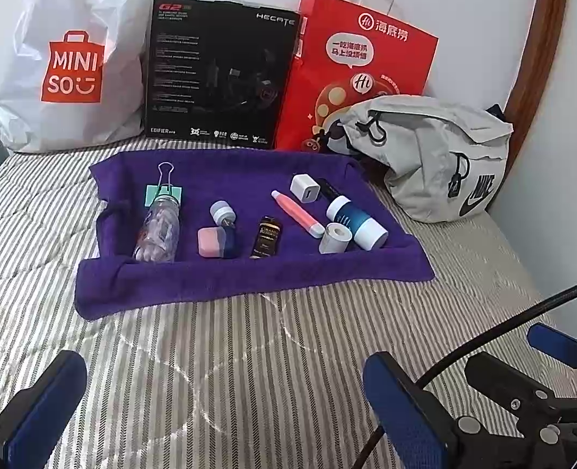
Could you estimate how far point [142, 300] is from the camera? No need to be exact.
About 264 millimeters
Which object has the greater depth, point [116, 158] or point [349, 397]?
Point [116, 158]
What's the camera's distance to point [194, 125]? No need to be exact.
About 495 millimeters
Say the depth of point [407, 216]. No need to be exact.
About 509 millimeters
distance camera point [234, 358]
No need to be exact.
About 256 millimeters
